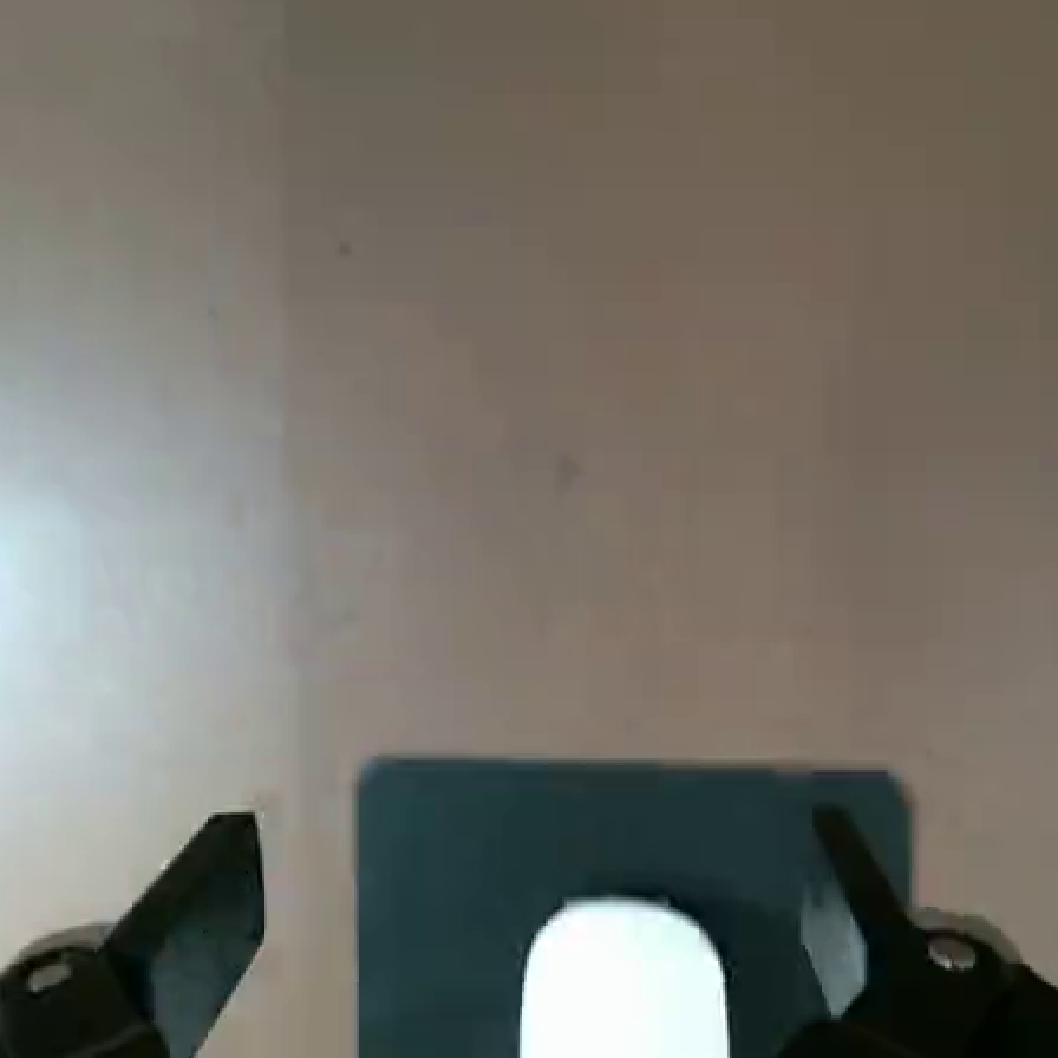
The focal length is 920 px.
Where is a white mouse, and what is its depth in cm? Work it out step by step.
Position in the image: (624, 974)
Endpoints: (525, 977), (723, 977)
Size in pixels = 723 - 525 = 198 px
True size ~ 5.5 cm
Distance = focal length * true size / size in pixels = 920 * 5.5 / 198 = 25.6 cm
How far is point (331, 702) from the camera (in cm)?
28.0
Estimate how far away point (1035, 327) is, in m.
0.252
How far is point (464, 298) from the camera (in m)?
0.270
